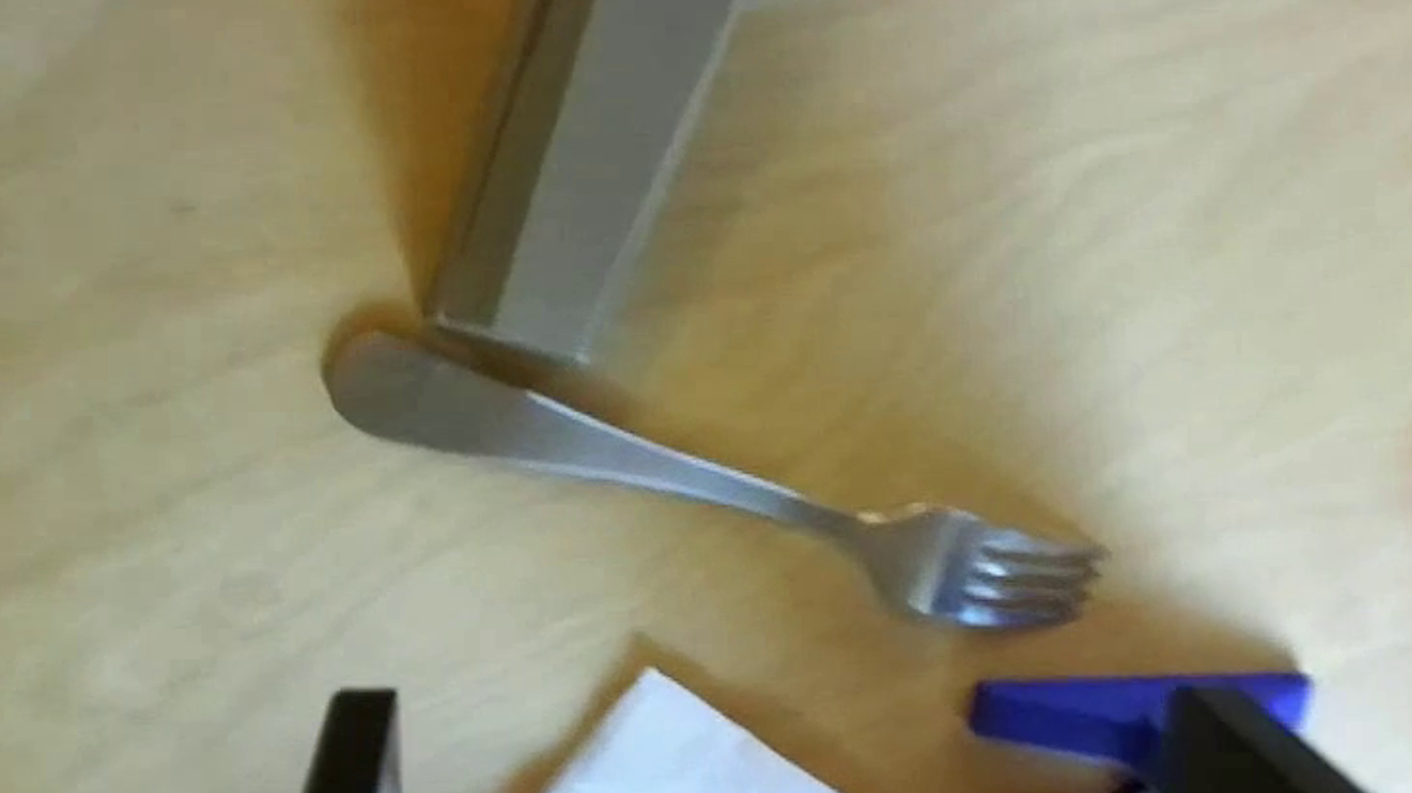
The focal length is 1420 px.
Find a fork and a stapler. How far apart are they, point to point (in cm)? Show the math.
Fork: at (685, 474), depth: about 35.2 cm
Stapler: at (616, 105), depth: about 27.2 cm
Offset across the image: about 7.0 cm
Depth offset = 35.2 - 27.2 = 8.0 cm
Straight-line distance = sqrt(offset across the image^2 + depth offset^2) = sqrt(7.0^2 + 8.0^2) = 10.6 cm
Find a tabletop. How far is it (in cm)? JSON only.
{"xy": [47, 360], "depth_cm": 32.5}
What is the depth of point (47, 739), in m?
0.364
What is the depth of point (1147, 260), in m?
0.352
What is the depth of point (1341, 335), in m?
0.367
